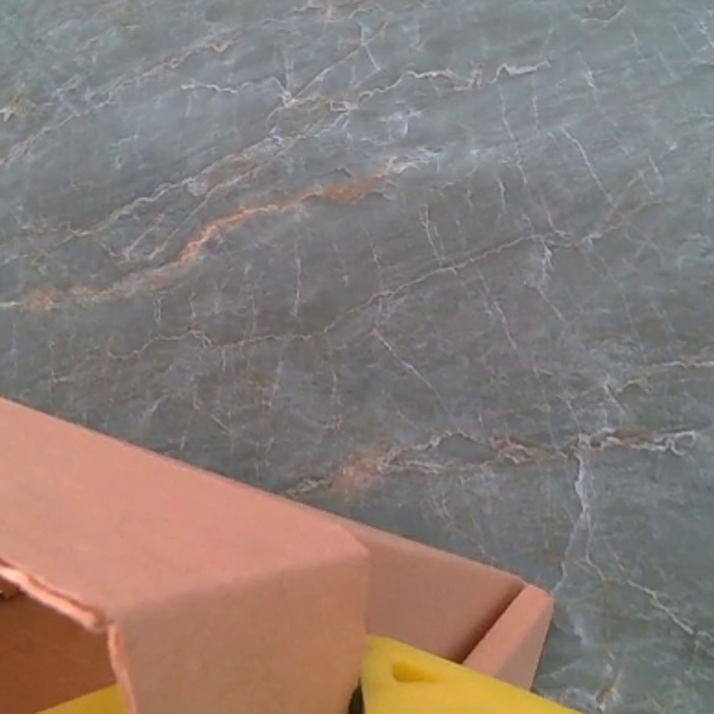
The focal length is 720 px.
Compared with the fingertips, the paper box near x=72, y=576 sits off to the side by 17 mm to the left.
Looking through the wrist camera, the vertical separation between the gripper's forward line and the paper box is 39 mm up.
